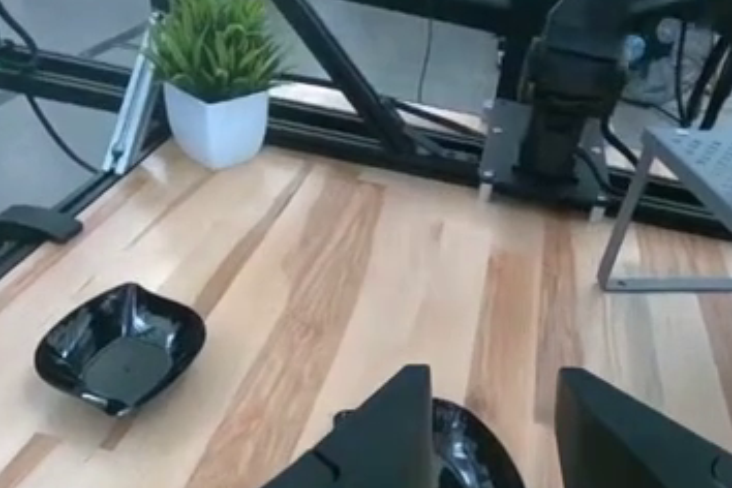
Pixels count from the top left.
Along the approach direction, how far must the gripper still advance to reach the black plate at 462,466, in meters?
About 0.193 m

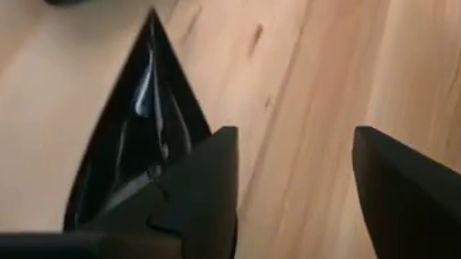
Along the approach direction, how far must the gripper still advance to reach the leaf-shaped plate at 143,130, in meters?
About 0.034 m

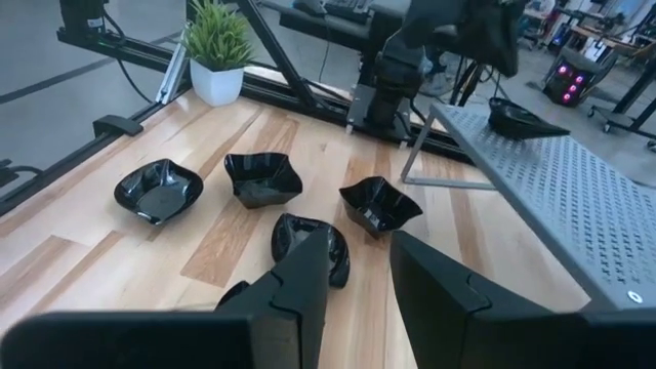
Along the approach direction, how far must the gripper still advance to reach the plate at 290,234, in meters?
About 0.231 m

